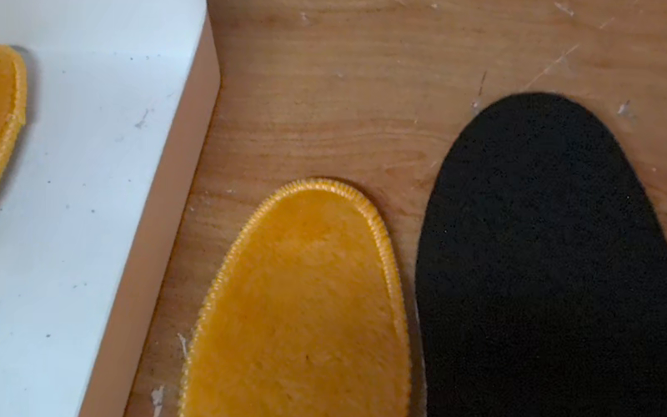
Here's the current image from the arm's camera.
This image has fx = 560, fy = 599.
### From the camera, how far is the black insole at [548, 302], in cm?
19.8

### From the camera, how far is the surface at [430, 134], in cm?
23.8

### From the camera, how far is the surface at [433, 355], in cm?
19.5

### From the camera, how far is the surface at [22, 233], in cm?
23.6

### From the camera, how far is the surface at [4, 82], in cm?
26.2

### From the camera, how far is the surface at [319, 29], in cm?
26.8

